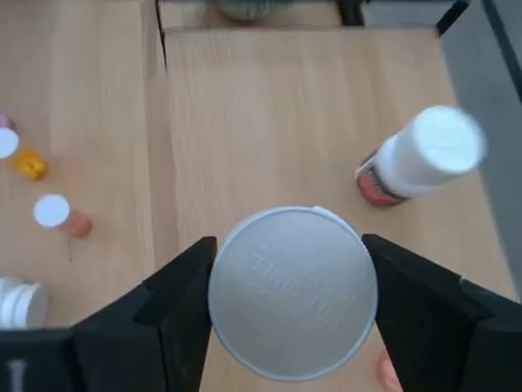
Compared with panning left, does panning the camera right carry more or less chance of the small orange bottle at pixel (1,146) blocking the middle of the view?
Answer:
less
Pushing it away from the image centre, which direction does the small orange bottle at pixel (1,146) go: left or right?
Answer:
left
